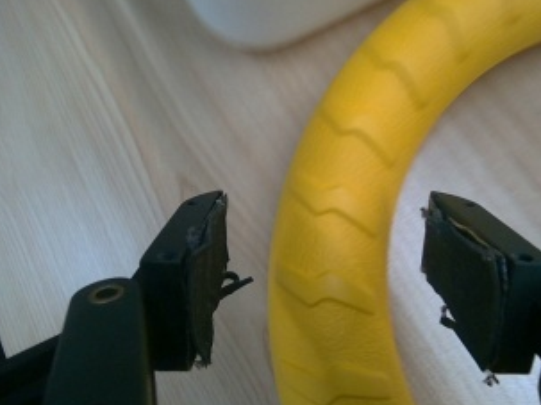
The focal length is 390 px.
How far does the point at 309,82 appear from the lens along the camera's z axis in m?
0.172

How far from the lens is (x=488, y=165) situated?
152 millimetres

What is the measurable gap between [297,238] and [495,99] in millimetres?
108

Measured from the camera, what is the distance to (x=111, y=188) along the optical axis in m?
0.178

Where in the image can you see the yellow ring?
(343,206)

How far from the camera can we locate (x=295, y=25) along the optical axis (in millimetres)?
161

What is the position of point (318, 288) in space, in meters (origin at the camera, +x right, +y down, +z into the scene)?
(0.015, 0.026, 0.116)

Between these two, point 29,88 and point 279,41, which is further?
point 29,88

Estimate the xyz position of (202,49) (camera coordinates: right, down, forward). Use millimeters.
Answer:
(-32, -73, 186)

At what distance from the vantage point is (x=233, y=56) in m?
0.182

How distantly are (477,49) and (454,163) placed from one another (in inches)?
1.77

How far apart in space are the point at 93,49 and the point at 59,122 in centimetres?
4.1

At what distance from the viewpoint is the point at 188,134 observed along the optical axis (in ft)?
0.582

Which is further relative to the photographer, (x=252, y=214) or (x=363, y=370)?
(x=252, y=214)

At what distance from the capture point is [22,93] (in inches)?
7.80

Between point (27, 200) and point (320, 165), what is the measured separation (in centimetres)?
14.1

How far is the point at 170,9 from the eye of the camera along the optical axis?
0.194 meters

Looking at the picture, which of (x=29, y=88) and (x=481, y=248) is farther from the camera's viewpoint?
(x=29, y=88)
